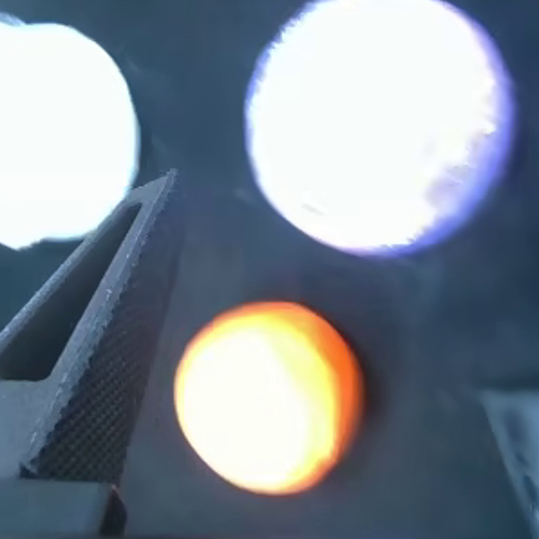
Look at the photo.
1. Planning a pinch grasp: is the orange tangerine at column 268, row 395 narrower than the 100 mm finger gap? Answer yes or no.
yes
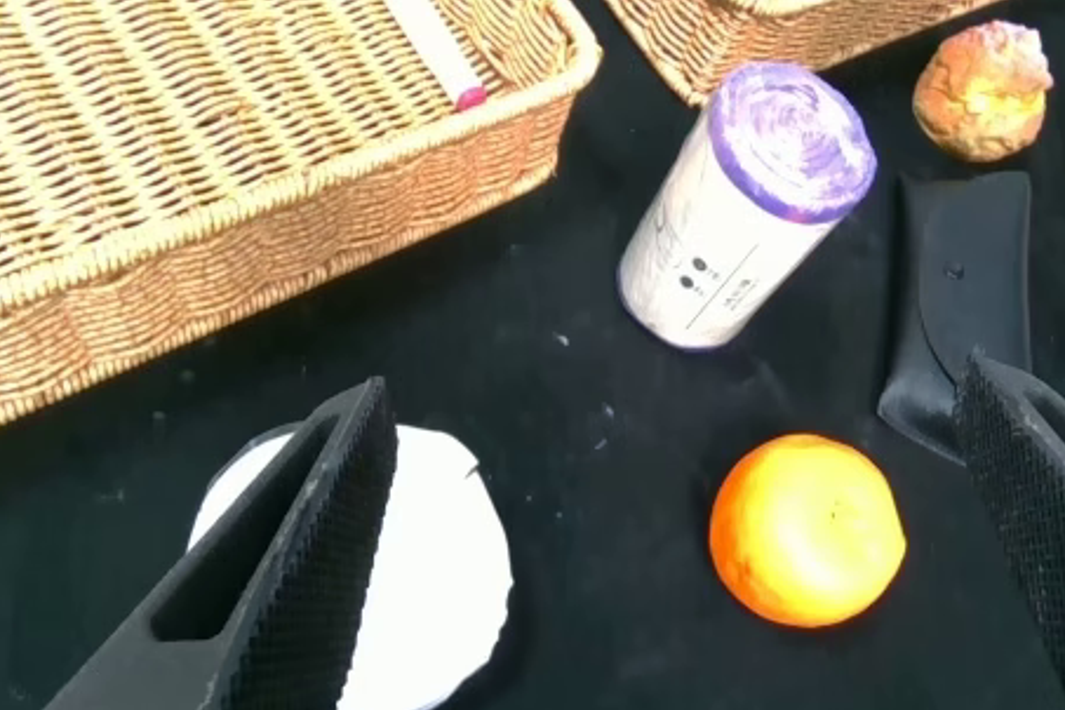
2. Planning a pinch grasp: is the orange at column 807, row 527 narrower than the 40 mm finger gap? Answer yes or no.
no
